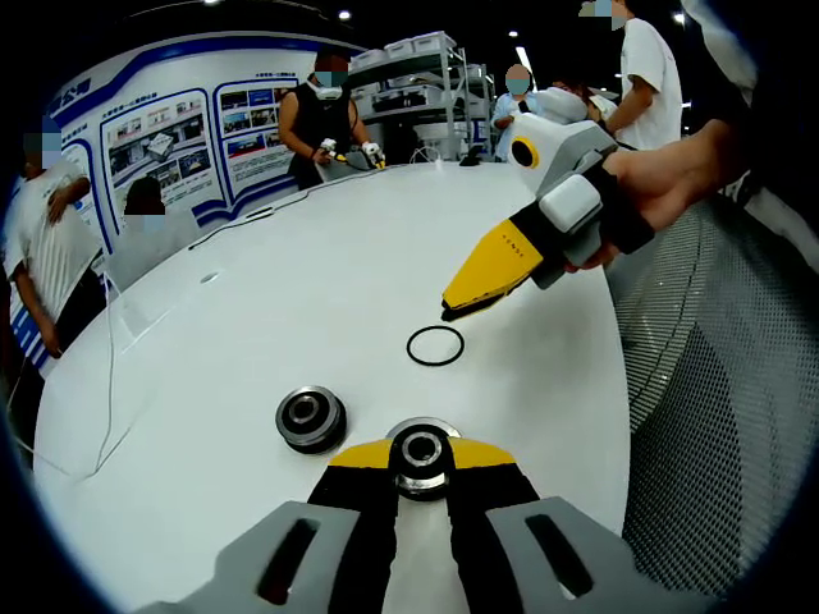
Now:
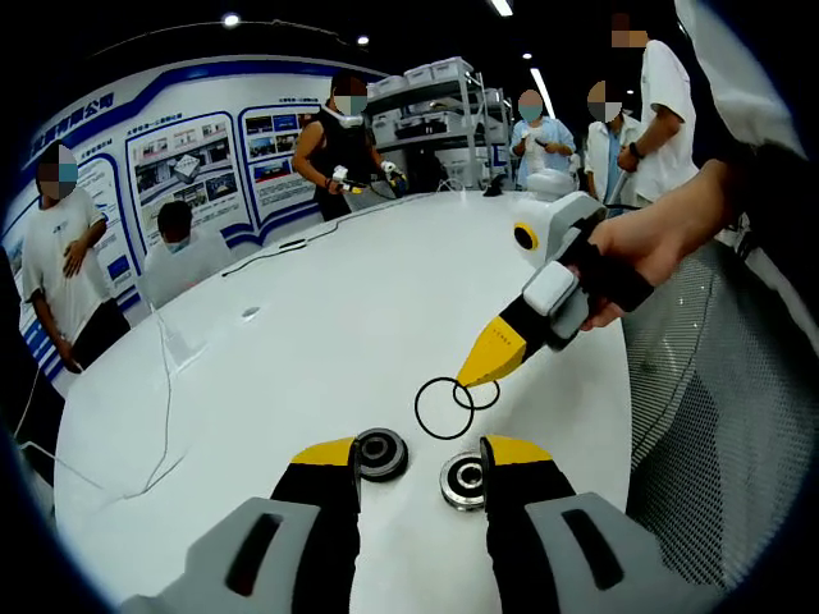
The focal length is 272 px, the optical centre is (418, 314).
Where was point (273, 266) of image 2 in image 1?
[240, 235]
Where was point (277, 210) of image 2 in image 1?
[250, 185]
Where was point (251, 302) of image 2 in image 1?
[212, 269]
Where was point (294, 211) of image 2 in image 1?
[269, 186]
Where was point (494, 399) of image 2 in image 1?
[458, 353]
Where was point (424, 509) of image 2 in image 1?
hidden
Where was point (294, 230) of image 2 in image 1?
[267, 203]
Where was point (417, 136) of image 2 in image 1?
[395, 108]
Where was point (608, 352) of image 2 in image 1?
[594, 305]
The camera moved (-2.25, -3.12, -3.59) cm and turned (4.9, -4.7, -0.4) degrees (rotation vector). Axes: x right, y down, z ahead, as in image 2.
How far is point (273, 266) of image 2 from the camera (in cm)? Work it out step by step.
Match in image 1: (240, 235)
Lens distortion: too large to triangulate
Depth by eye ≈ 71.5 cm
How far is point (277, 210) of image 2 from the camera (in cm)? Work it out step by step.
Match in image 1: (250, 185)
Lens distortion: too large to triangulate
Depth by eye ≈ 203.2 cm
